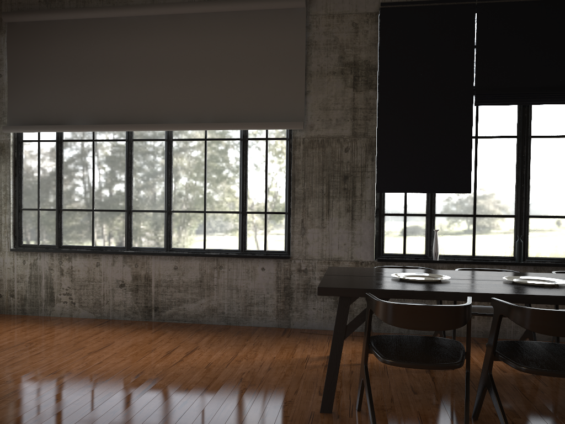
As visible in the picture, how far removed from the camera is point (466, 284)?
13.7ft

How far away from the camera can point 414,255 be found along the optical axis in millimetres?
6601

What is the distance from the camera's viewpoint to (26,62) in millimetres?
7240

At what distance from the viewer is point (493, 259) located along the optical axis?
21.1ft

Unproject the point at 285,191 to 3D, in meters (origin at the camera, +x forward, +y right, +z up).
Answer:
(6.86, 0.04, 0.51)

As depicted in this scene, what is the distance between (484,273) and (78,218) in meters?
5.66

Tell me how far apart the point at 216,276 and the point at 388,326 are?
248cm

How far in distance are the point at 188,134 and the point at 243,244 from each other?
177 cm

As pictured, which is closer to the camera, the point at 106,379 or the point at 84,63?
the point at 106,379

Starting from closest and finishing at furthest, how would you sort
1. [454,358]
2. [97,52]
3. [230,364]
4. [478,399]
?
[454,358], [478,399], [230,364], [97,52]

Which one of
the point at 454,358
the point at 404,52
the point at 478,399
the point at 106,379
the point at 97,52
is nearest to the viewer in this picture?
the point at 454,358

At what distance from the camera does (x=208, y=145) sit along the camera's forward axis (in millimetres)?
7006

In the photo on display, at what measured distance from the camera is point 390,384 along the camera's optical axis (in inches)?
180

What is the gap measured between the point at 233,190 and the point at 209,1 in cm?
260

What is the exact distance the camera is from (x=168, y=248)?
7104 millimetres

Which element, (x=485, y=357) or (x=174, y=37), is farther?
(x=174, y=37)

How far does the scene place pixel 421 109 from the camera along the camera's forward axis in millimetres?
6475

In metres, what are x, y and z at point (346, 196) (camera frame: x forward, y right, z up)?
(6.63, 0.87, 0.42)

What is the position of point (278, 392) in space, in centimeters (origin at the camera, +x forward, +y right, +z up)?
(431, -3, -145)

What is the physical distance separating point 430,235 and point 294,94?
264 cm

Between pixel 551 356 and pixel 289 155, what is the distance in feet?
13.9

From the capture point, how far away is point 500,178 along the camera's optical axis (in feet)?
21.1

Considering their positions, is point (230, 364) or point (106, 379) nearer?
point (106, 379)
